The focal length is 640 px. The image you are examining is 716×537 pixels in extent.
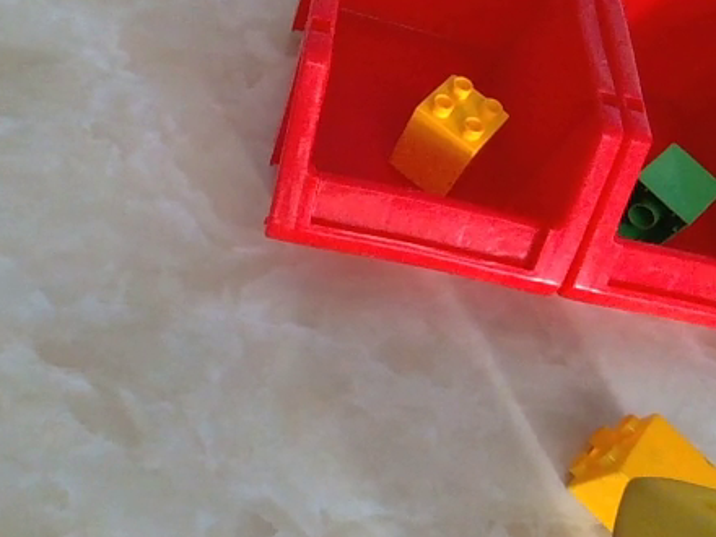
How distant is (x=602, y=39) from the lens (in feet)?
0.89

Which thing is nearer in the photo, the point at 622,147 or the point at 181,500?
the point at 181,500

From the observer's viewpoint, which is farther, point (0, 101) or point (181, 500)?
point (0, 101)

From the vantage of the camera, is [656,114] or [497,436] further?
[656,114]

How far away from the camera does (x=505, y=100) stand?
33.1cm

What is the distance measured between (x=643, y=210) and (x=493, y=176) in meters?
0.07

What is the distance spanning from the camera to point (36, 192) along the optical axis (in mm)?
246

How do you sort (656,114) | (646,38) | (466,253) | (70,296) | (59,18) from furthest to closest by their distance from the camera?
(656,114)
(646,38)
(59,18)
(466,253)
(70,296)

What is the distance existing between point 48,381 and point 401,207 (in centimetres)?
14.2

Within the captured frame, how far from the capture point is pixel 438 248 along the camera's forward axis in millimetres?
251

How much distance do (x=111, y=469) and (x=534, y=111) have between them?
231 mm

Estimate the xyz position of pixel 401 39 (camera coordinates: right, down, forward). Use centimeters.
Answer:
(2.3, -12.4, 35.2)

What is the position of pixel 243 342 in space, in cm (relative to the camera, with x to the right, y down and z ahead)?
(-4.4, 2.8, 24.2)

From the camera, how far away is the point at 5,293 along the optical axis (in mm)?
223

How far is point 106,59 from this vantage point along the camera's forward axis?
0.29 meters

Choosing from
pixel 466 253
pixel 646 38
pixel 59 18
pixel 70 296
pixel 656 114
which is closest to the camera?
pixel 70 296

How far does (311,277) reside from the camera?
0.873ft

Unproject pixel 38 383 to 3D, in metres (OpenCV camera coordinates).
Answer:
(-0.111, 0.040, 0.211)

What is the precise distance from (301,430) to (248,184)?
0.11m

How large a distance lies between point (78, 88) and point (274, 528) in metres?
0.20

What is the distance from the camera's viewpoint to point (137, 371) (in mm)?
224

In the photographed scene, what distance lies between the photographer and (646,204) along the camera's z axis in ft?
1.00

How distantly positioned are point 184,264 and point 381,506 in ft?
0.39
